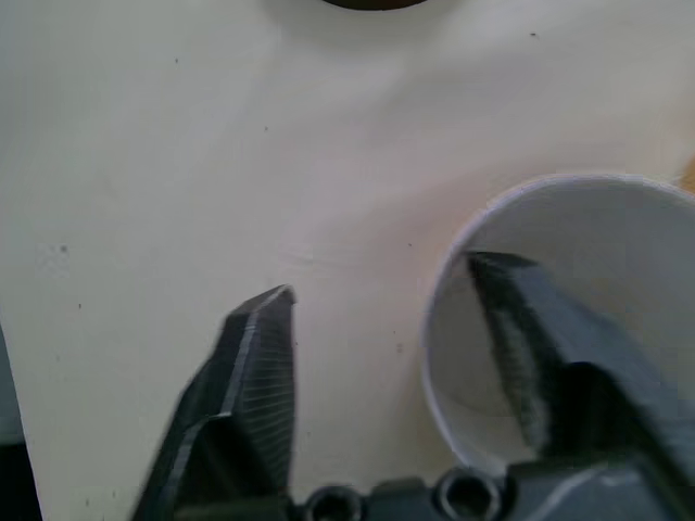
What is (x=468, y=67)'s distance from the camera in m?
0.179

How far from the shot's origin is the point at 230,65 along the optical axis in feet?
0.585

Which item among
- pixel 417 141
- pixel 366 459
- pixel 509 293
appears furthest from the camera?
pixel 417 141

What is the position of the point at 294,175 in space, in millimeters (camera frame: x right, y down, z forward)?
(-19, -34, 171)

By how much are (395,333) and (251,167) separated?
86 millimetres

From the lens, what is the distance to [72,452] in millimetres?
156

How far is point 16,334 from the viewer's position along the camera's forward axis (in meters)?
0.163

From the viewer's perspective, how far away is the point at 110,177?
6.75 inches

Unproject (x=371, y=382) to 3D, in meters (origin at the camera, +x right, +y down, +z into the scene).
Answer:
(0.010, 0.043, 0.151)

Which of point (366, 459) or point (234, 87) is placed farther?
point (234, 87)

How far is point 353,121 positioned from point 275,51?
4.5 centimetres

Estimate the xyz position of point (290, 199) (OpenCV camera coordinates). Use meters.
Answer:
(-0.020, -0.024, 0.169)

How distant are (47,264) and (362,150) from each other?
0.133 metres

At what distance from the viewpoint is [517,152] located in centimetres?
17.2

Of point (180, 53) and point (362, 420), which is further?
point (180, 53)

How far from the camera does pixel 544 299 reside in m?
0.072

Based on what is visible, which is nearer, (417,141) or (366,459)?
(366,459)

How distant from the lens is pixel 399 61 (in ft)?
0.587

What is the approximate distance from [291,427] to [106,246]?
0.124m

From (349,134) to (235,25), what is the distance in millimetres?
69

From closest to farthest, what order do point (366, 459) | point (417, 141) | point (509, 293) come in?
1. point (509, 293)
2. point (366, 459)
3. point (417, 141)

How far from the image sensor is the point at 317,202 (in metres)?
0.169

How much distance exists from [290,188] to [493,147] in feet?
0.274
